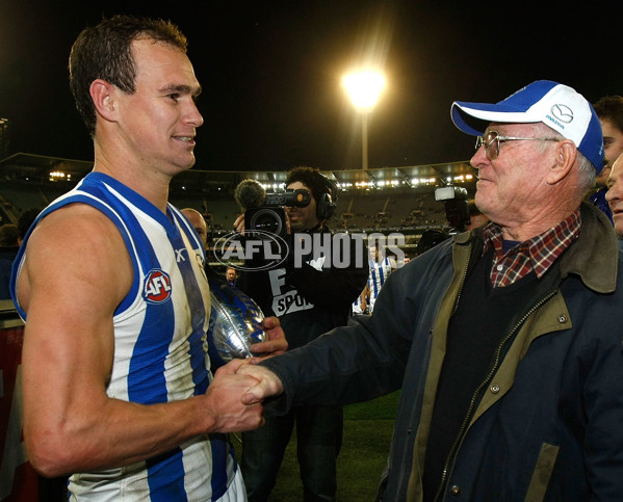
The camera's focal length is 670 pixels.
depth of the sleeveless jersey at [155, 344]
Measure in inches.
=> approx. 38 in
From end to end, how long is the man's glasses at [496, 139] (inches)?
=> approx. 5 in
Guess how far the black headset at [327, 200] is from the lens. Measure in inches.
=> approx. 72 in
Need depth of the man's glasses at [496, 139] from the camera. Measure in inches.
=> approx. 44 in
